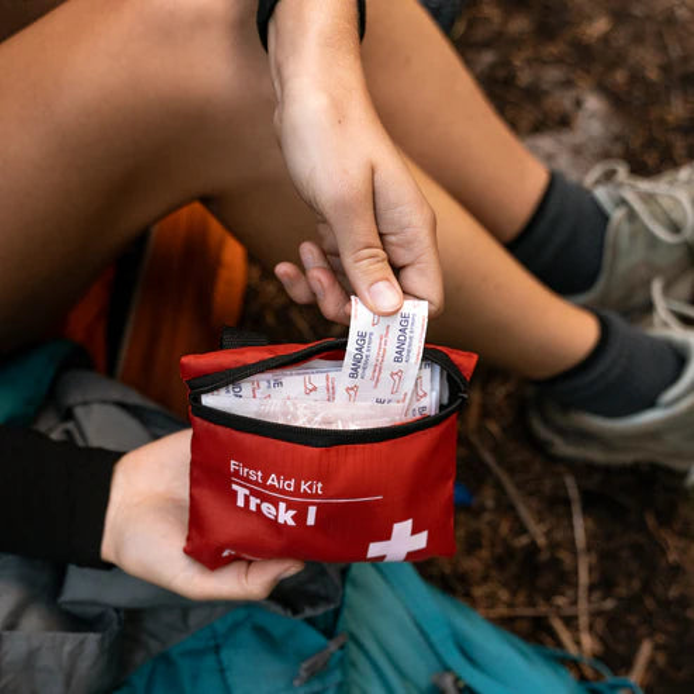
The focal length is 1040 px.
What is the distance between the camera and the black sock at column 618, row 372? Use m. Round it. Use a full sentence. The camera is separated from the black sock at column 618, row 372 by 0.71 metres.
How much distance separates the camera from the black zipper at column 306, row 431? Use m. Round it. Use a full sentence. The camera sees the black zipper at column 306, row 431 at a depth of 0.47 metres.
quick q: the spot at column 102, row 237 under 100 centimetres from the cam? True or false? true
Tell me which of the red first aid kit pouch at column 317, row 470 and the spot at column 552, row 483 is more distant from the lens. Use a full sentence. Comparing the red first aid kit pouch at column 317, row 470 with the spot at column 552, row 483, the object at greater depth is the spot at column 552, row 483.
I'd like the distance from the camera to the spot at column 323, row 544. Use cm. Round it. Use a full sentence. The camera sees the spot at column 323, row 544 at a depth of 50 centimetres.
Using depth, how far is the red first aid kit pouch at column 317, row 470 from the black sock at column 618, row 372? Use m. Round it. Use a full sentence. The vector from the red first aid kit pouch at column 317, row 470 to the black sock at column 618, row 372 has a length of 0.31 metres.
